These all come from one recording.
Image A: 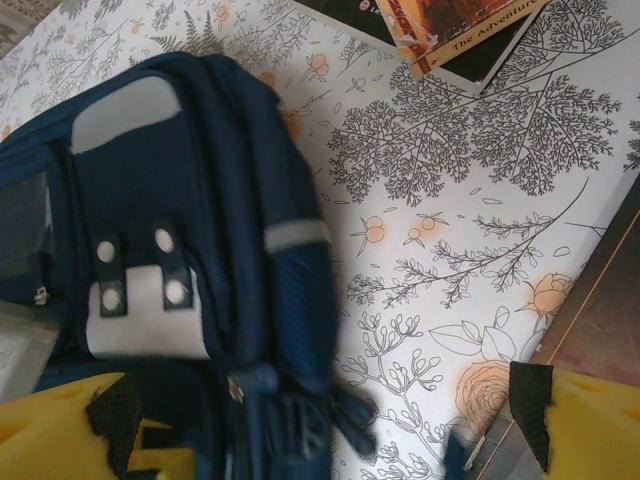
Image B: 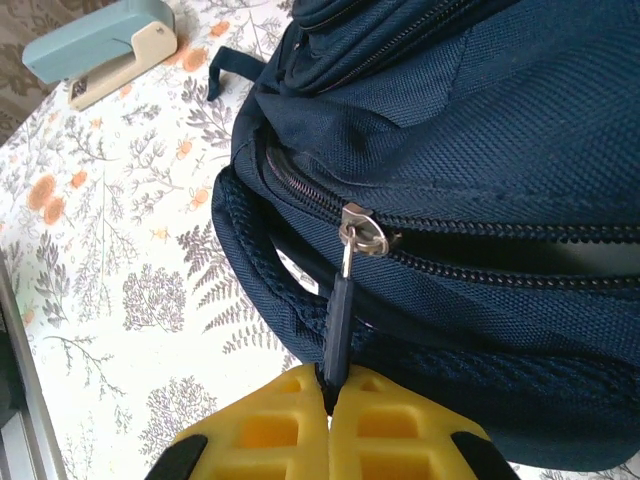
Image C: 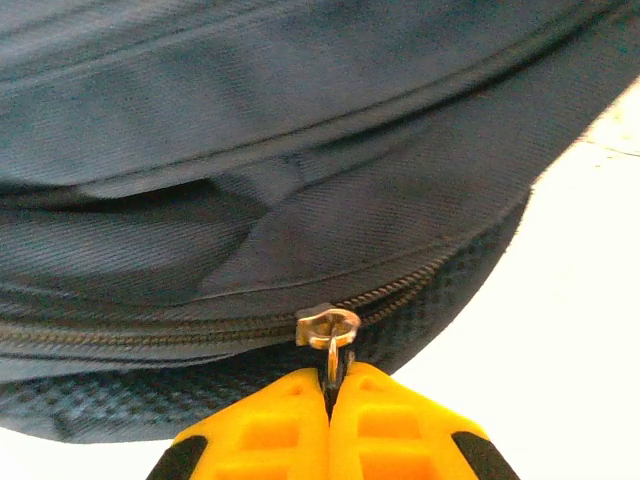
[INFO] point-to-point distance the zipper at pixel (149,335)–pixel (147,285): 1.2 cm
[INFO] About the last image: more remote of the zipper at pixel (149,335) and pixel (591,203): pixel (591,203)
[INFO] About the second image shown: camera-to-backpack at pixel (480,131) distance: 8.0 cm
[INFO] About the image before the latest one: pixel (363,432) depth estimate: 6.6 cm
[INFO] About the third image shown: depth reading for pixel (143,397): 10.5 cm
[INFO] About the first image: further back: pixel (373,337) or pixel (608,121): pixel (373,337)
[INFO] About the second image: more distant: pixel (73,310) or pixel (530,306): pixel (73,310)
